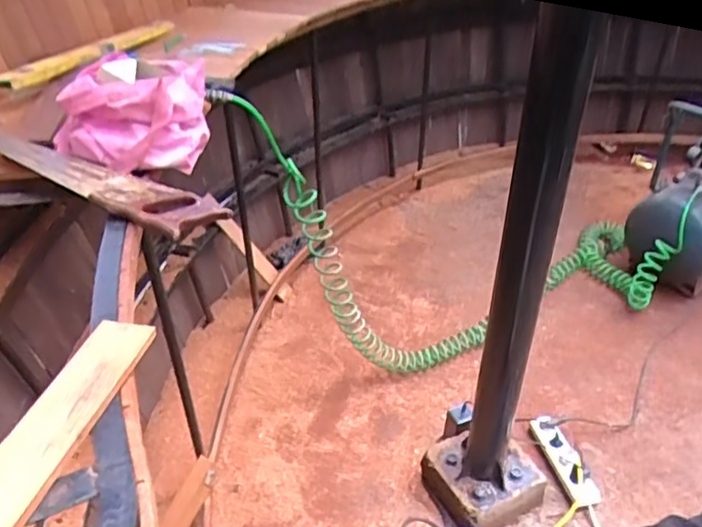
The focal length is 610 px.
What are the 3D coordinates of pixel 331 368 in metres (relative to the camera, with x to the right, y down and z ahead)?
(-0.057, 0.307, 1.789)

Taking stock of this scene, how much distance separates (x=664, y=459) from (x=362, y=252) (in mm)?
1165

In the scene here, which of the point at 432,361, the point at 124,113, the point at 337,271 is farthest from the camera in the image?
the point at 432,361

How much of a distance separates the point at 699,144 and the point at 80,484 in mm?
2169

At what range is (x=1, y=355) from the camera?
111.8cm

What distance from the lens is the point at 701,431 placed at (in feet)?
5.292

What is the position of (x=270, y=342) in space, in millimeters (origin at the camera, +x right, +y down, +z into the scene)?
(-245, 243, 1866)

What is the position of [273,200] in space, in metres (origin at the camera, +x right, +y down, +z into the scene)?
(-0.295, -0.239, 2.319)

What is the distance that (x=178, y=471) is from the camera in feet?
4.885

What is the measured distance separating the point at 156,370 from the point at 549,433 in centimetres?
100.6

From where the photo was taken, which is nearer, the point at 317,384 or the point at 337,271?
the point at 337,271

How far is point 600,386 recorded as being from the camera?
5.725 ft

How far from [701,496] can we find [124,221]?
4.753 ft

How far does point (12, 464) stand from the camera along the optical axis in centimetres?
53.1

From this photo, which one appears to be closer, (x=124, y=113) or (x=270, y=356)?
(x=124, y=113)

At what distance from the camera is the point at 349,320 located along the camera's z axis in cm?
155.4

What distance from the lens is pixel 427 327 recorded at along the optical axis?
6.480 ft

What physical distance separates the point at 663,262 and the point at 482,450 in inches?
37.60

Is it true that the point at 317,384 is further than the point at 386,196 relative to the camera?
No

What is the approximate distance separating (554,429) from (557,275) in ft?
2.560

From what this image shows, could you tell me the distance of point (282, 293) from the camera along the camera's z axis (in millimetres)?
2025

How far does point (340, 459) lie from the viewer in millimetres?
1525

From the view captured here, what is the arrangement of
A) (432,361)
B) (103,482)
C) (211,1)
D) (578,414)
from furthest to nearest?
(211,1) > (432,361) > (578,414) > (103,482)
